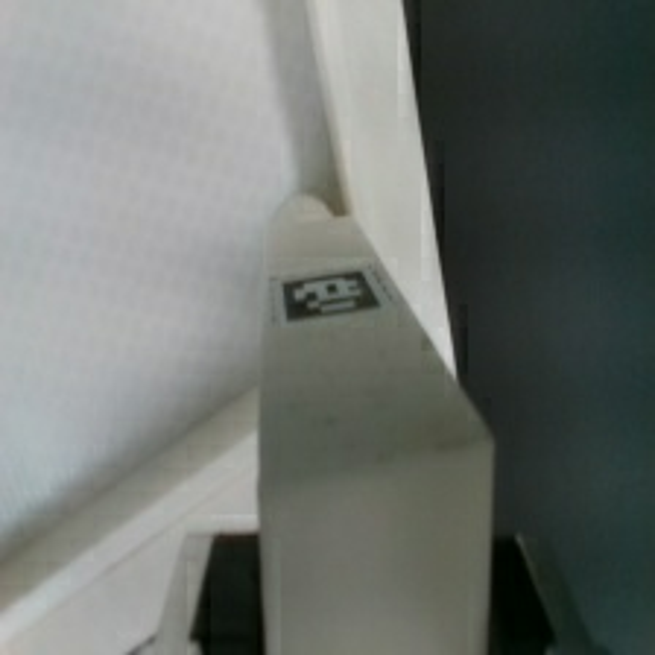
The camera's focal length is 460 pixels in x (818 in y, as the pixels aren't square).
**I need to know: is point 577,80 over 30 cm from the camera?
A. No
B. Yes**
A.

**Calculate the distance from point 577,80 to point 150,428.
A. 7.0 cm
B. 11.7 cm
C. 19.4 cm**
C.

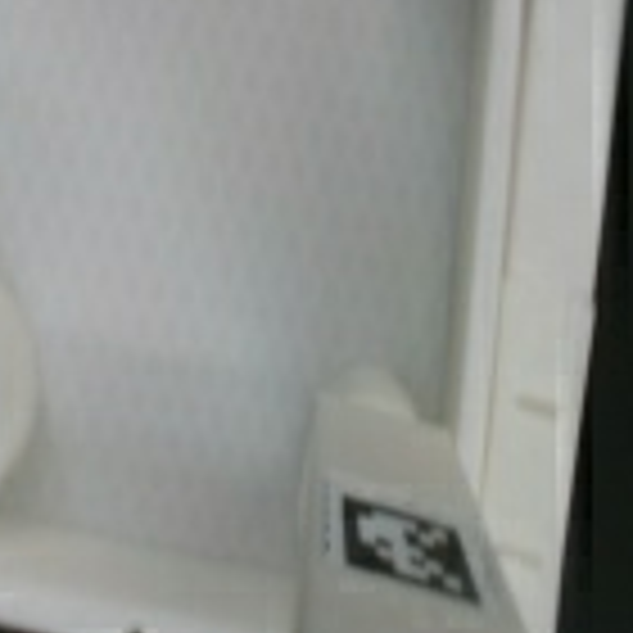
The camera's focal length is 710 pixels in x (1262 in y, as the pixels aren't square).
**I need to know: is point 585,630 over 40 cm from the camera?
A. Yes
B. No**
B.

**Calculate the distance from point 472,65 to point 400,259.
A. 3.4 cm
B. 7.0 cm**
A.

